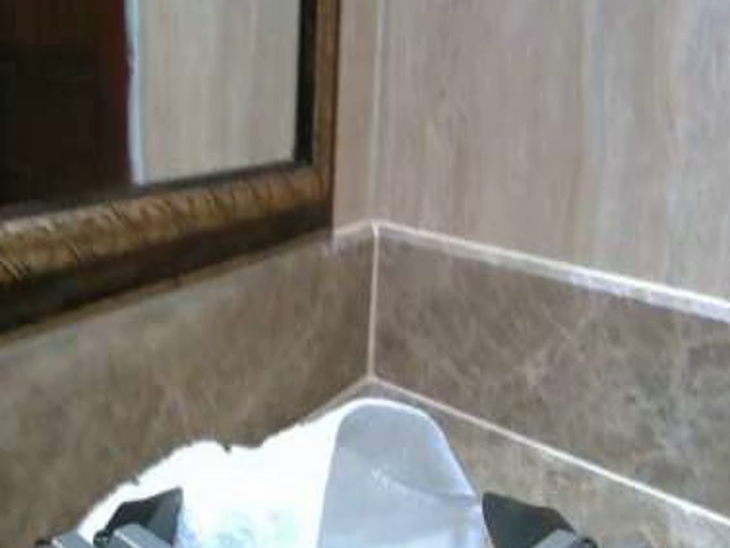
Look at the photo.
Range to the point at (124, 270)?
I'd estimate 36.7 centimetres.
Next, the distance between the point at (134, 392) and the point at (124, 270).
Somewhere around 6.3 centimetres.
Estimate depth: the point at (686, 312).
49.5 centimetres, roughly.
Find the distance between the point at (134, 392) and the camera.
Estimated at 39.0 centimetres.
